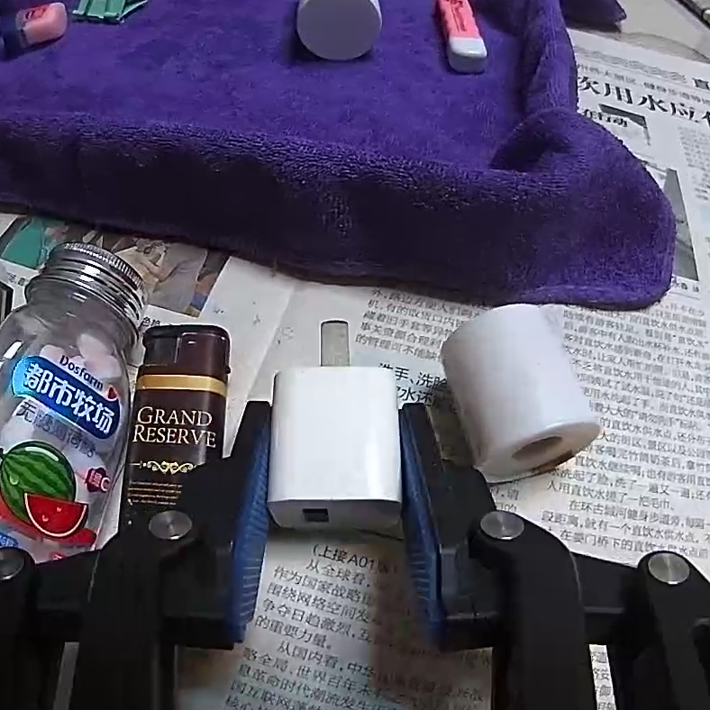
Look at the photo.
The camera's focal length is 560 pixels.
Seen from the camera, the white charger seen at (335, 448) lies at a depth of 4 in.
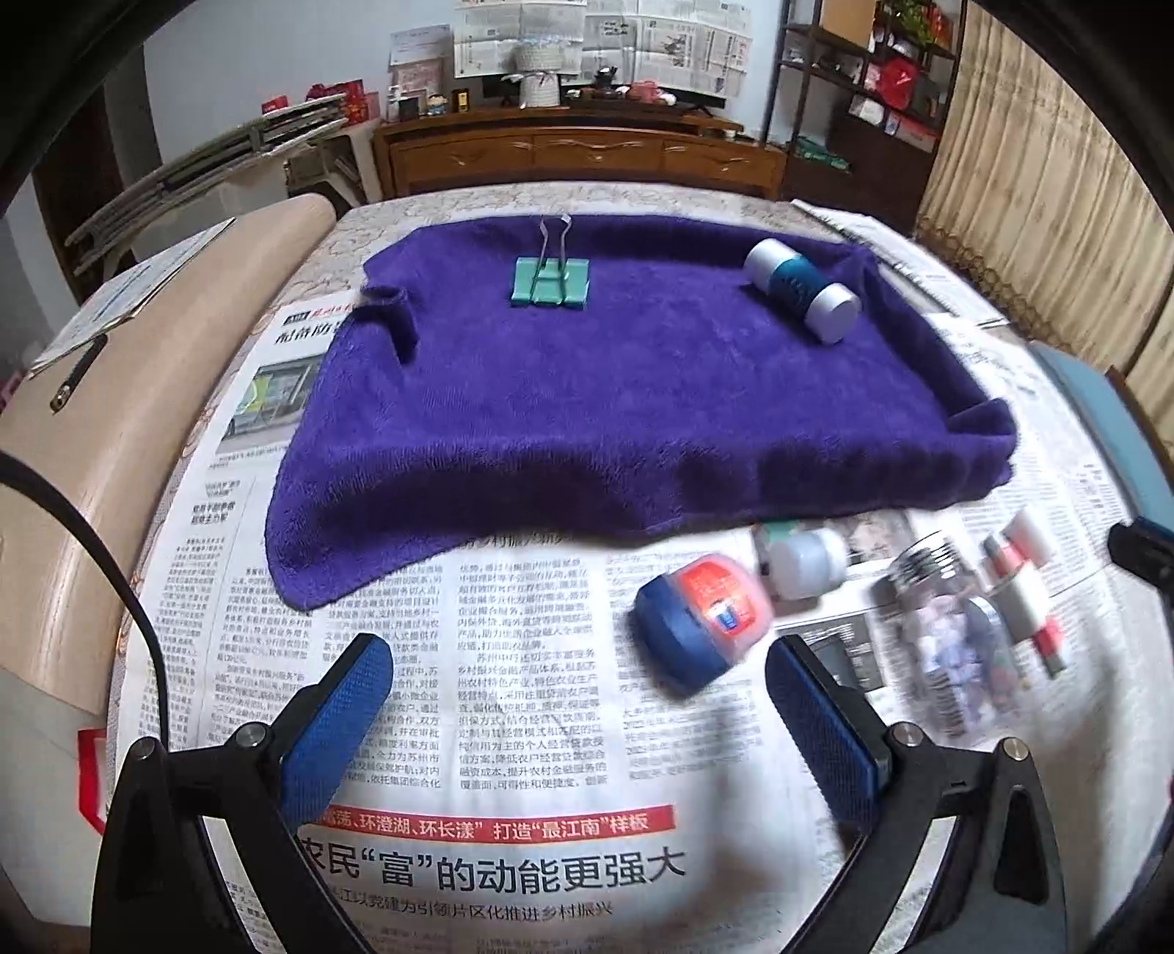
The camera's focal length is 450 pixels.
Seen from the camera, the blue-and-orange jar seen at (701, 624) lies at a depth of 5 in.
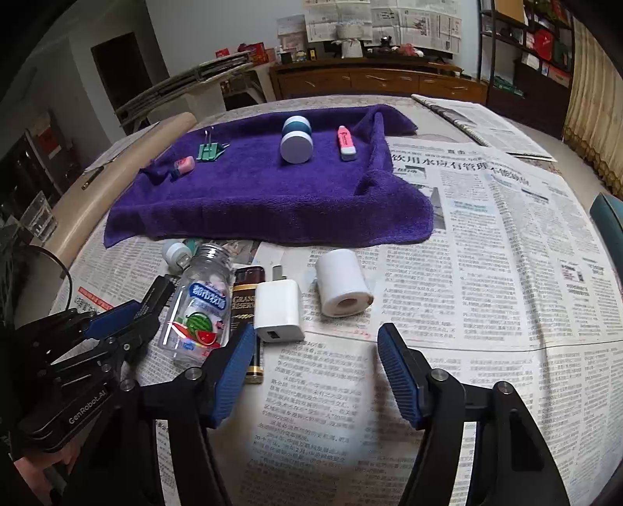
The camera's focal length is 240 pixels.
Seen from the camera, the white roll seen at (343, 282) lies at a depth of 5 in.
